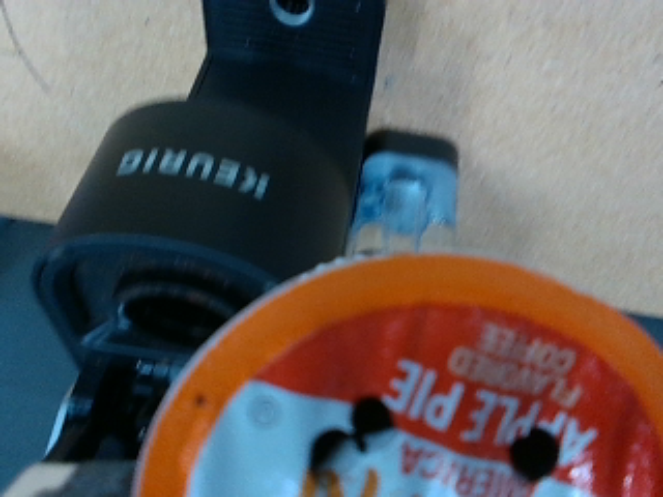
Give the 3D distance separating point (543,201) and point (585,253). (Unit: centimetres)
8.7

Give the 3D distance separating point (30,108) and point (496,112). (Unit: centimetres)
39.9

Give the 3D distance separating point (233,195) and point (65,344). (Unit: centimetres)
12.2

